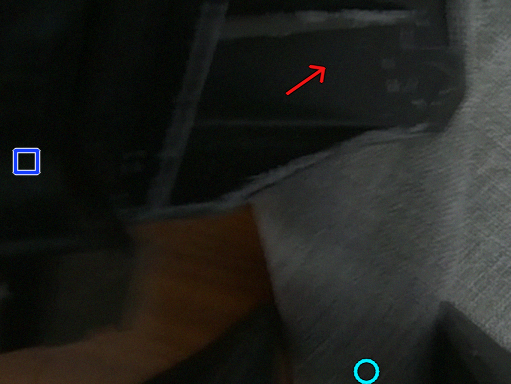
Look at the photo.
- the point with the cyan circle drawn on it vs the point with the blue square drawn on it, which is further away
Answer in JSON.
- {"value": "point with the cyan circle drawn on it"}
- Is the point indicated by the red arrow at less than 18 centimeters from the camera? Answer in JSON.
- {"value": true}
